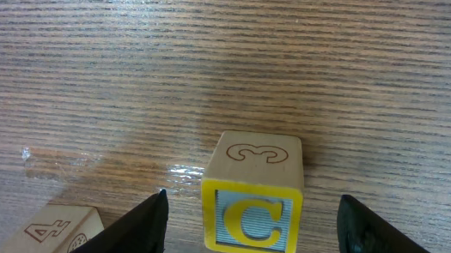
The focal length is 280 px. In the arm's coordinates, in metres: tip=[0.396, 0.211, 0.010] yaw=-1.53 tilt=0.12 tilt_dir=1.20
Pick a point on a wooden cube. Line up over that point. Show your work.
Wooden cube: pixel (252, 179)
Spot straight below the gripper: (251, 207)
Offset right in the image: about 0.001 m
Offset up in the image: about 0.018 m
Image right, in the arm's axes = (cos(yaw), sin(yaw)) = (cos(-1.53), sin(-1.53)) = (0.041, -0.999)
Image up, in the arm's axes = (-sin(yaw), cos(yaw)) = (0.999, 0.041)
Move = offset right * image right + offset up * image up = 0.001 * (0.041, -0.999) + 0.018 * (0.999, 0.041) = (0.018, 0.000) m
Goal = tip + move = (0.396, 0.211) + (0.018, 0.000) = (0.414, 0.211) m
Length of the move = sqrt(0.018^2 + 0.000^2) = 0.018 m
Lined up before the move (within 0.02 m)? 0.018 < 0.02, so yes
